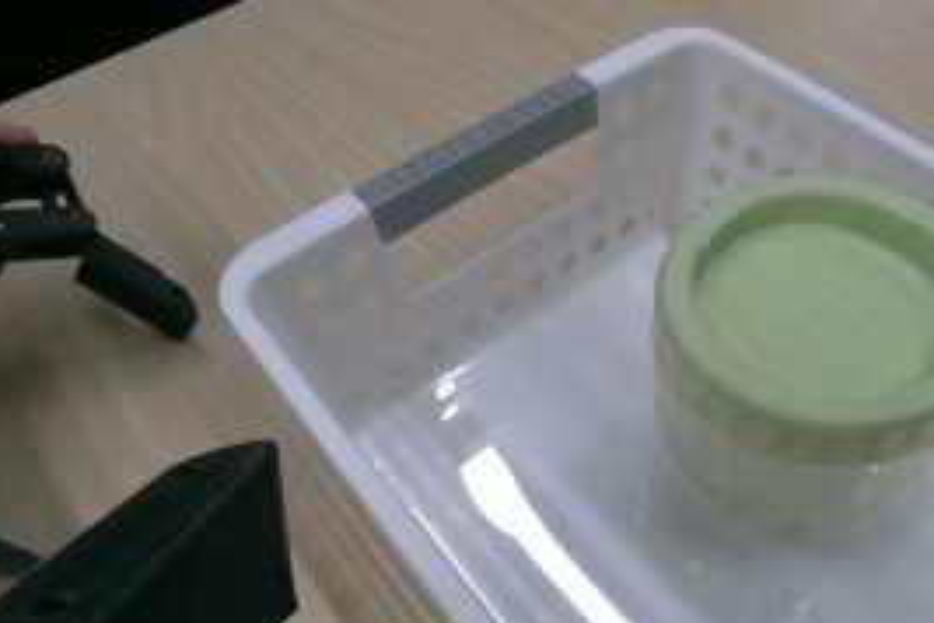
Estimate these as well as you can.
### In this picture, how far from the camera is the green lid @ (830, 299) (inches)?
7.4

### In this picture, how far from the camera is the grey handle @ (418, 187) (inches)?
8.2

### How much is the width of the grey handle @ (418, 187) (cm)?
1.5

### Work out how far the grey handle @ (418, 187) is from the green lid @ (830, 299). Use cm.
11.3

